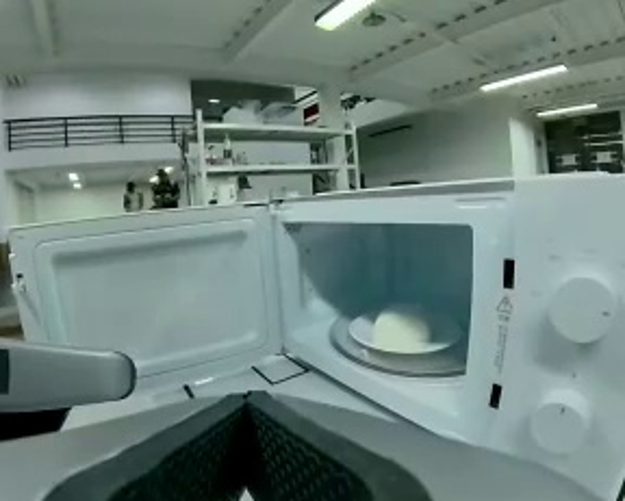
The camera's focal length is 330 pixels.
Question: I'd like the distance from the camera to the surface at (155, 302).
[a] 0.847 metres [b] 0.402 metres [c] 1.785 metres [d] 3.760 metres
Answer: b

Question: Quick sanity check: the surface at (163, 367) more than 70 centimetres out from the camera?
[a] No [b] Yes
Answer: a

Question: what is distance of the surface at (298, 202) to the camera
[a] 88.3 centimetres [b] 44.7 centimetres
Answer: b

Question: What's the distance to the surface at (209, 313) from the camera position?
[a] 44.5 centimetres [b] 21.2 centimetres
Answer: a

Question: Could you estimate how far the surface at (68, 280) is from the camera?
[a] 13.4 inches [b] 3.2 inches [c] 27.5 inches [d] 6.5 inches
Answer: a

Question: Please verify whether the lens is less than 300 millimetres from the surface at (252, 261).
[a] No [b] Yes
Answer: a

